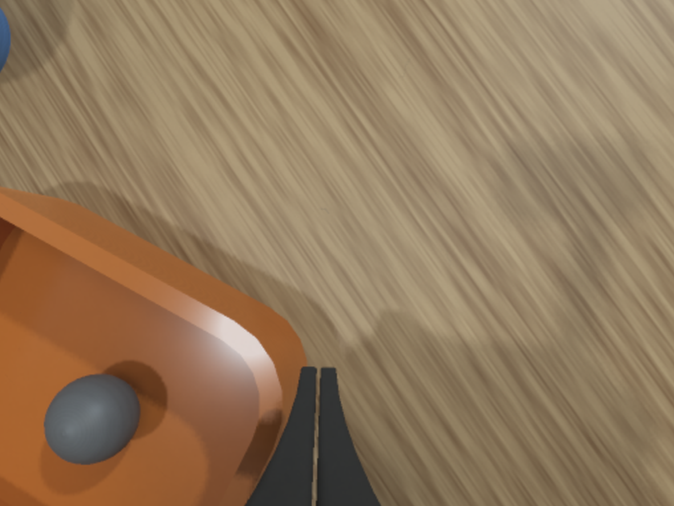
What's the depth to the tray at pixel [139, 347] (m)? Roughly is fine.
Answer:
Somewhere near 0.21 metres.
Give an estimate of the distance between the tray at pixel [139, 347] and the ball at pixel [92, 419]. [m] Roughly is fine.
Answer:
My estimate is 0.04 metres.
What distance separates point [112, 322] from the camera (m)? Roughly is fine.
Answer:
I'd estimate 0.21 metres.
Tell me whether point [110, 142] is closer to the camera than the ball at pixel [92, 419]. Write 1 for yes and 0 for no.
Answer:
0
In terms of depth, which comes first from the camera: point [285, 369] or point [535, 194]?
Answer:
Point [285, 369], it seems.
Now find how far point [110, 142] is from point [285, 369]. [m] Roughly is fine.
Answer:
About 0.14 metres apart.
